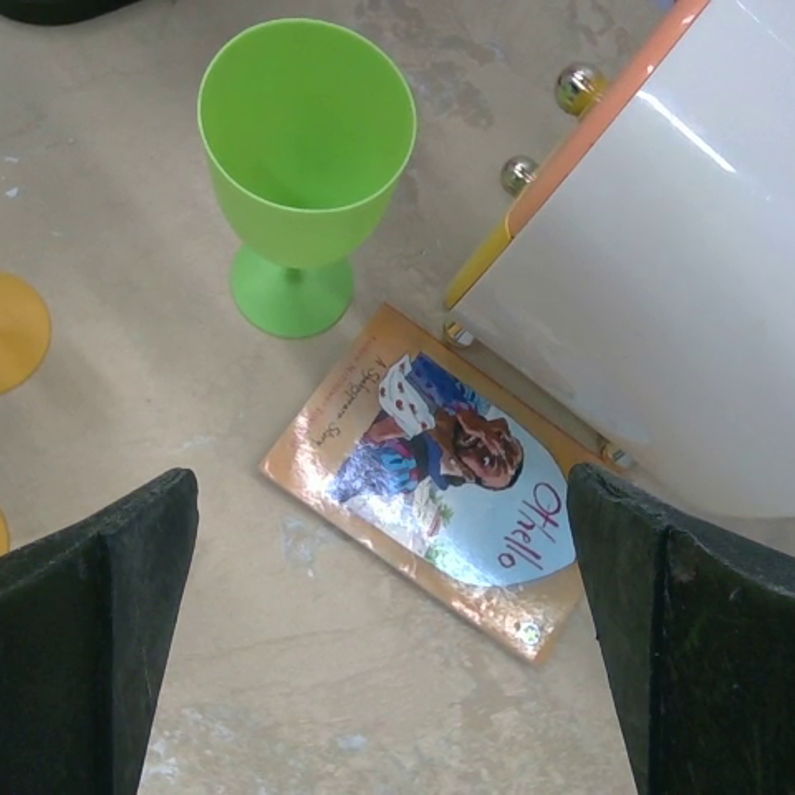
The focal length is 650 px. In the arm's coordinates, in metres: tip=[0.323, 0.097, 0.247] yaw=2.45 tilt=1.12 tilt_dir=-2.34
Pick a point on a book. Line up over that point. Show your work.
Book: pixel (411, 451)
Spot straight below the gripper: (310, 521)
Error right in the picture: about 0.059 m
Error up in the picture: about 0.041 m
Picture right, in the arm's axes = (cos(yaw), sin(yaw)) = (cos(2.45), sin(2.45)) = (-0.770, 0.638)
Picture up, in the arm's axes = (-sin(yaw), cos(yaw)) = (-0.638, -0.770)
Move = error right * picture right + error up * picture up = 0.059 * (-0.770, 0.638) + 0.041 * (-0.638, -0.770) = (-0.072, 0.006) m
New position = tip + move = (0.323, 0.097) + (-0.072, 0.006) = (0.251, 0.103) m
Length of the move = sqrt((-0.072)^2 + 0.006^2) = 0.072 m
Lined up before moving (within 0.02 m)? 0.072 >= 0.02, so no
